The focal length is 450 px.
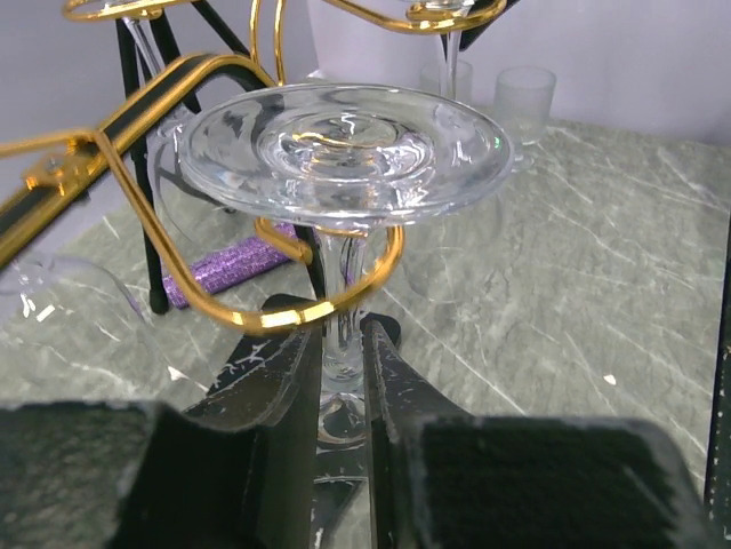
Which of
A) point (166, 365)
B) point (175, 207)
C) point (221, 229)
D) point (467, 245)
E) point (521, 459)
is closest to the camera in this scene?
point (521, 459)

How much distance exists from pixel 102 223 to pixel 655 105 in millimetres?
785

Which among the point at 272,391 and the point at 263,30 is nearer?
the point at 272,391

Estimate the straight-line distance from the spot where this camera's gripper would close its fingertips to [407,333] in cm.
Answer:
28.2

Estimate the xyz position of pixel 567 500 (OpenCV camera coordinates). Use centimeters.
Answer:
(1.4, 1.5, 3.0)

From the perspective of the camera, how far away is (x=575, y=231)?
499 millimetres

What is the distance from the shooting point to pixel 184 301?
46.2 centimetres

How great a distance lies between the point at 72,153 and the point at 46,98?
48.0 cm

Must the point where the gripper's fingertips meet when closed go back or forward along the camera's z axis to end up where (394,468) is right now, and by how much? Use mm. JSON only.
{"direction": "back", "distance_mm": 103}

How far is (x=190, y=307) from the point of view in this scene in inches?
18.67

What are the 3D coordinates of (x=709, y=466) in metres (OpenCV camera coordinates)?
(0.249, 0.136, 0.319)

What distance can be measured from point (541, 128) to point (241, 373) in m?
0.452

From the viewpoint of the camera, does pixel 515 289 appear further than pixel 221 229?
No

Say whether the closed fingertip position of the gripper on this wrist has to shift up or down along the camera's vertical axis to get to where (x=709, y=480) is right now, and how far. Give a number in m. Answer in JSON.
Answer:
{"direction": "down", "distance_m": 0.125}

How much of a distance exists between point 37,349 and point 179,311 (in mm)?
147

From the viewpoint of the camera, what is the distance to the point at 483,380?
0.384 meters

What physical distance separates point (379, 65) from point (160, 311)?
599 mm

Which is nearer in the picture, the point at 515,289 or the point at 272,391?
the point at 272,391

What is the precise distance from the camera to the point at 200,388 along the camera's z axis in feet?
1.329

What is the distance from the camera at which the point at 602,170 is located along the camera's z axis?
0.572m

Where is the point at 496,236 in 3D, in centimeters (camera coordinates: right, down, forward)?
(15.0, -4.7, 50.7)

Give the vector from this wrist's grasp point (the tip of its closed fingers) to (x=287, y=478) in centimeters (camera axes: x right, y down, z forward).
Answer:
(-0.8, 1.9, -6.8)

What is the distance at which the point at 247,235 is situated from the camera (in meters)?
0.549

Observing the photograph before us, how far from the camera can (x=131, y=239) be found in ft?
1.856

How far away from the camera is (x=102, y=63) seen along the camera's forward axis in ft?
1.830

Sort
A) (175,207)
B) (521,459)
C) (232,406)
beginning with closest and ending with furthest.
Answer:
(521,459), (232,406), (175,207)

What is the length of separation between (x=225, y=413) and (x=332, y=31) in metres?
0.887
